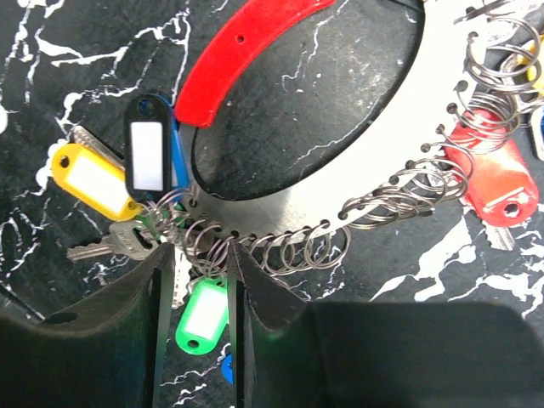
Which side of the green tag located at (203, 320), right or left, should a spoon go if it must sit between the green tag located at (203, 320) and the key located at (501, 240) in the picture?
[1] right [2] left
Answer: 1
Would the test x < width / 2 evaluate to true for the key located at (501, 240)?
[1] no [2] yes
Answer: 1
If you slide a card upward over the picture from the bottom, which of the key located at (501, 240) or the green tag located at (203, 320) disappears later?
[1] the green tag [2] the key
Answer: 2
